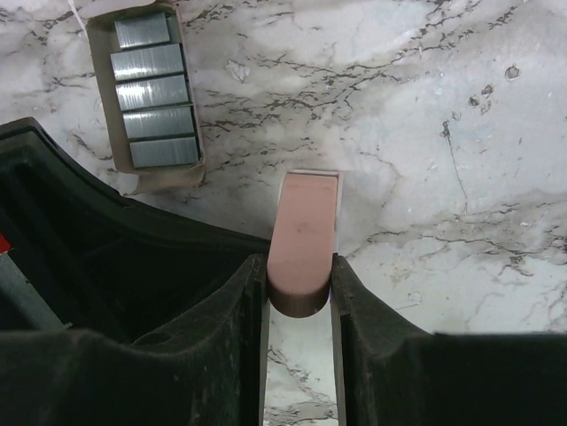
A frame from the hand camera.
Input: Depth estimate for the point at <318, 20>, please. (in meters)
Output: 0.17m
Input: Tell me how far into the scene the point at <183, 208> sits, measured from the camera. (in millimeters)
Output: 204mm
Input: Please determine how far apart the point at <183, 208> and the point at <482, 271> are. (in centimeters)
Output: 15cm
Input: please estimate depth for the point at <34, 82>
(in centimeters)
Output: 20cm
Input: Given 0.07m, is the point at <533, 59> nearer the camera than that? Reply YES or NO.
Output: NO
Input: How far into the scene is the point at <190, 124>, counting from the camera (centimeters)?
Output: 18cm
